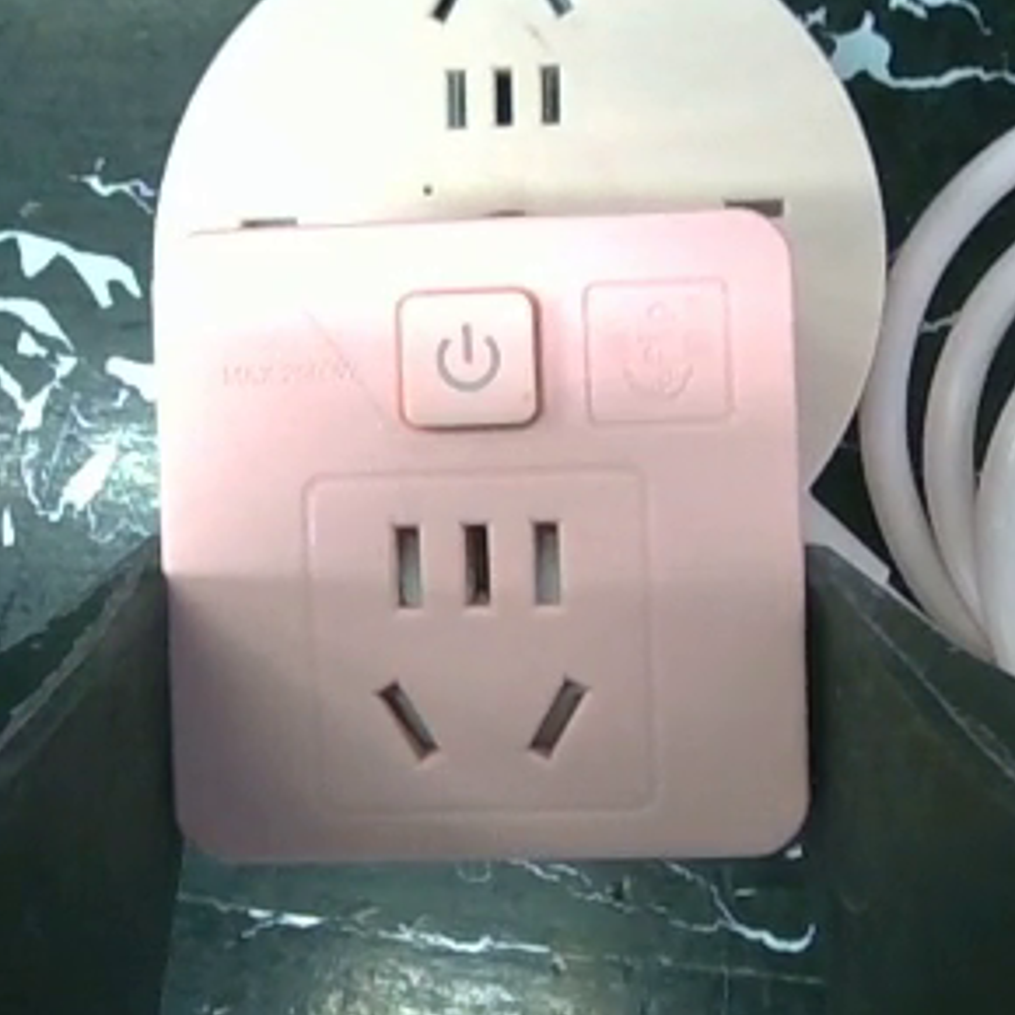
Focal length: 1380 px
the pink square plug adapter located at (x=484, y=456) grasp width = 0.058 meters.
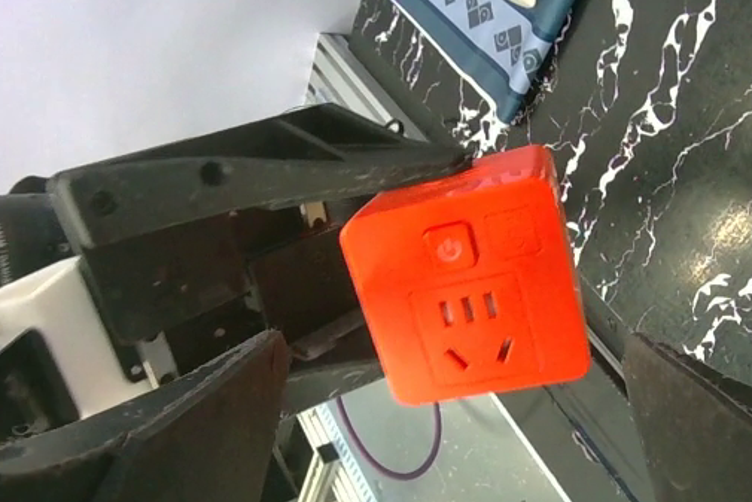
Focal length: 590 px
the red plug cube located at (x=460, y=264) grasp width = 0.060 meters.
